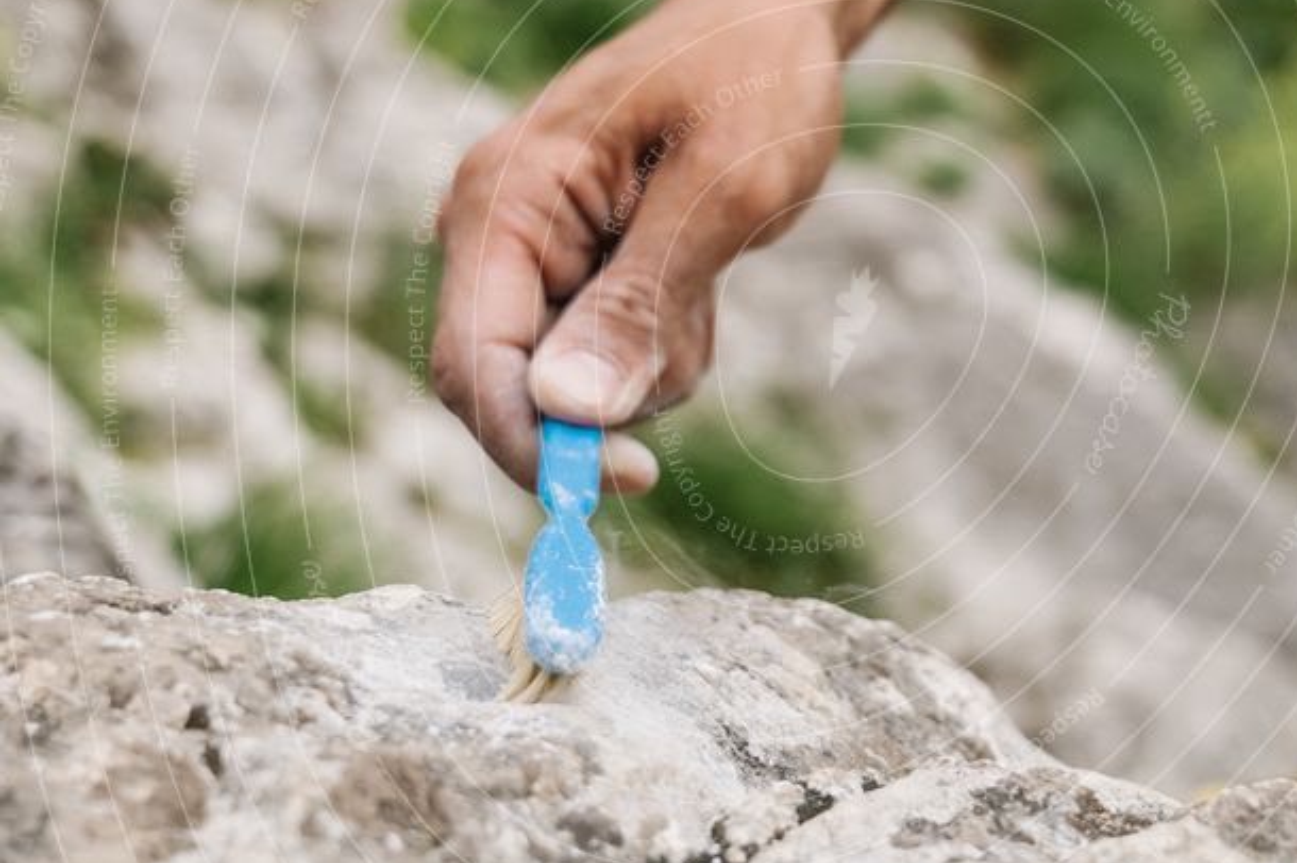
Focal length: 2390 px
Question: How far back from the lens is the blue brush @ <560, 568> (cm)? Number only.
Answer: 73.8

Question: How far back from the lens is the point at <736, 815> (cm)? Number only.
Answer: 72.0

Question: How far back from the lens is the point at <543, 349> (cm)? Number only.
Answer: 75.8

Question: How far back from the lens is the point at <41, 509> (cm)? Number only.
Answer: 78.4

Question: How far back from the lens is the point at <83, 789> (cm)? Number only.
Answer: 67.7

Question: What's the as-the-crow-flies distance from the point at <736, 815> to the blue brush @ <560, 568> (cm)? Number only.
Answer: 9.3

